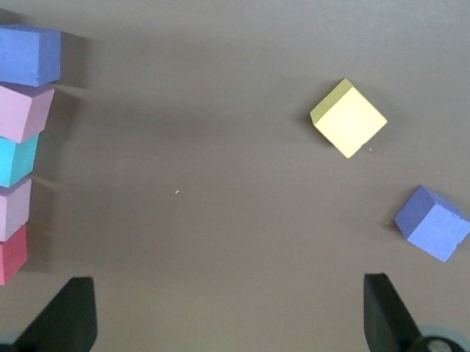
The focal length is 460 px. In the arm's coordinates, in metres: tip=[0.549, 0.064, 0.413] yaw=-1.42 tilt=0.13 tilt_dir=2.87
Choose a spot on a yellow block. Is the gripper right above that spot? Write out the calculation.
Yellow block: at (345, 118)
Going straight down, the gripper lands at: (266, 84)
Offset right in the image ≈ 0.092 m
Offset up in the image ≈ -0.029 m
Image right, in the arm's axes = (cos(yaw), sin(yaw)) = (cos(-1.42), sin(-1.42)) = (0.150, -0.989)
Image up, in the arm's axes = (-sin(yaw), cos(yaw)) = (0.989, 0.150)
Move = offset right × image right + offset up × image up = 0.092 × (0.150, -0.989) + (-0.029) × (0.989, 0.150) = (-0.015, -0.095) m
Target = tip + move = (0.549, 0.064) + (-0.015, -0.095) = (0.534, -0.031) m
Length of the move = √((-0.015)² + (-0.095)²) = 0.096 m
Lined up (within 0.02 m)? 0.096 ≥ 0.02, so no
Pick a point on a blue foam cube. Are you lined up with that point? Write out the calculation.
Blue foam cube: at (431, 224)
Going straight down, the gripper lands at: (266, 84)
Offset right in the image ≈ 0.200 m
Offset up in the image ≈ -0.162 m
Image right, in the arm's axes = (cos(yaw), sin(yaw)) = (cos(-1.42), sin(-1.42)) = (0.150, -0.989)
Image up, in the arm's axes = (-sin(yaw), cos(yaw)) = (0.989, 0.150)
Move = offset right × image right + offset up × image up = 0.200 × (0.150, -0.989) + (-0.162) × (0.989, 0.150) = (-0.130, -0.222) m
Target = tip + move = (0.549, 0.064) + (-0.130, -0.222) = (0.419, -0.158) m
Length of the move = √((-0.130)² + (-0.222)²) = 0.257 m
Lined up (within 0.02 m)? 0.257 ≥ 0.02, so no
